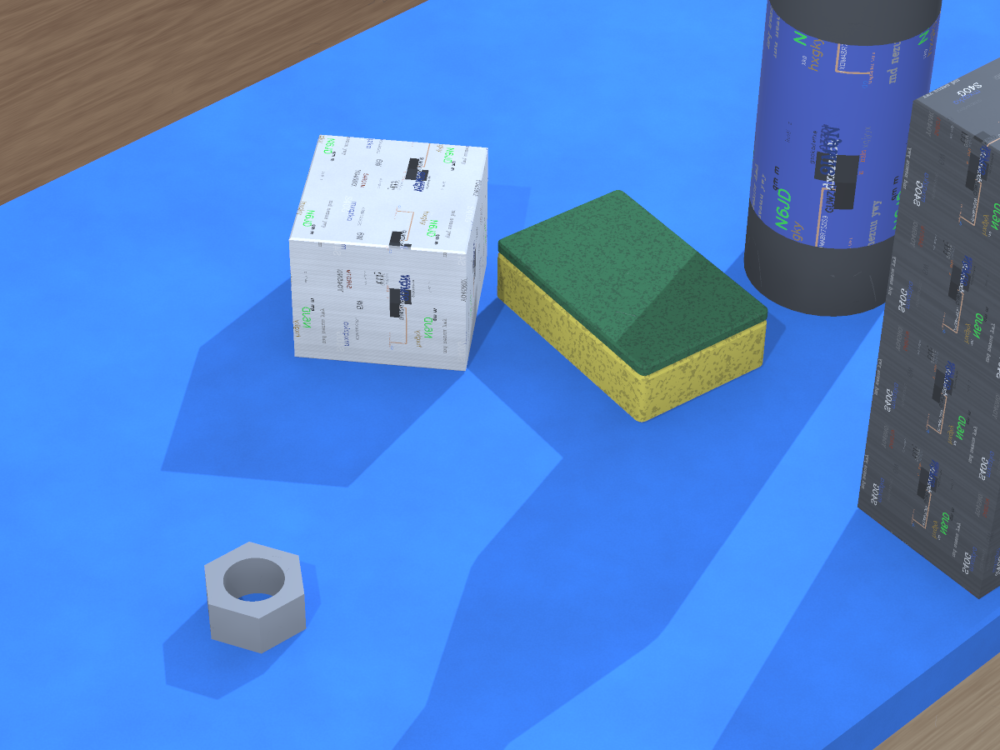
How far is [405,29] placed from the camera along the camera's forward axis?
140.9cm

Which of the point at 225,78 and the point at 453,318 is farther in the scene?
the point at 225,78

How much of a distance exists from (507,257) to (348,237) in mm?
88

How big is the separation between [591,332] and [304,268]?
13.0 centimetres

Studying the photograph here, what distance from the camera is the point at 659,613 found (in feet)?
3.55

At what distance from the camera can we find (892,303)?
3.457 feet

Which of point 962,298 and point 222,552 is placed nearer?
point 962,298

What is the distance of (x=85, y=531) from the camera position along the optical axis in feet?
3.66

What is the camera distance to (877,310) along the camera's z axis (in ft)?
4.05

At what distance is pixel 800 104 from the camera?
1.16 metres

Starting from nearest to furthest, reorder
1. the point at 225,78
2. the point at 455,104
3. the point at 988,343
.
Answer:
the point at 988,343 → the point at 455,104 → the point at 225,78

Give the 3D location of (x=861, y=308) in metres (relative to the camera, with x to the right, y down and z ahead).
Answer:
(0.168, -0.031, 1.230)

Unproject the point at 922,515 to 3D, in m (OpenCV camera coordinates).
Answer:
(0.175, 0.058, 1.096)

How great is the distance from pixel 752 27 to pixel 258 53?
34.8 centimetres

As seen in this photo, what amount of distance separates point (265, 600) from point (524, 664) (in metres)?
0.11

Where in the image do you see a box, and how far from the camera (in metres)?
[389,252], 1.156 metres

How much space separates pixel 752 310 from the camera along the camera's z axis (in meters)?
1.18

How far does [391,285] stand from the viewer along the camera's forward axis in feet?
3.83
